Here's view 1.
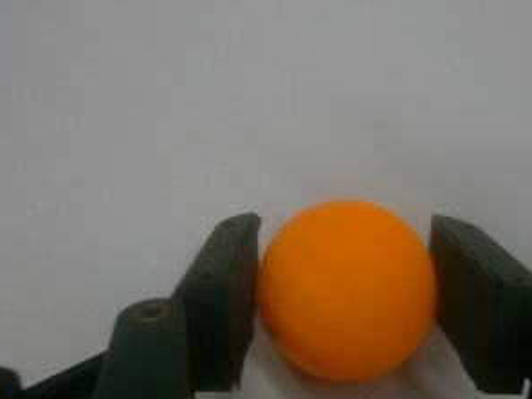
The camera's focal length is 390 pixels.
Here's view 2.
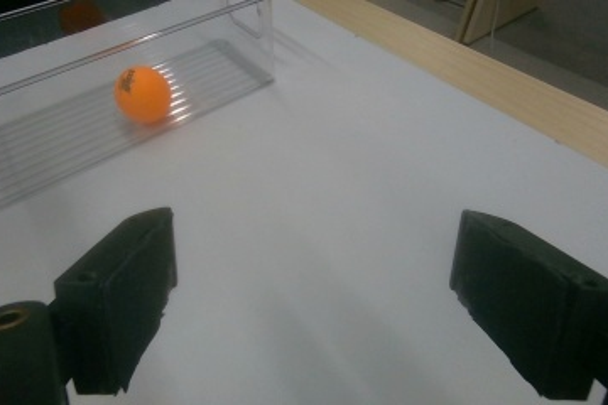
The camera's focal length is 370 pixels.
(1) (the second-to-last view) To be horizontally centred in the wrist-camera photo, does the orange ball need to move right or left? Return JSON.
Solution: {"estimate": "left"}
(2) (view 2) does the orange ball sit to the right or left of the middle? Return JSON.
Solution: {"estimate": "left"}
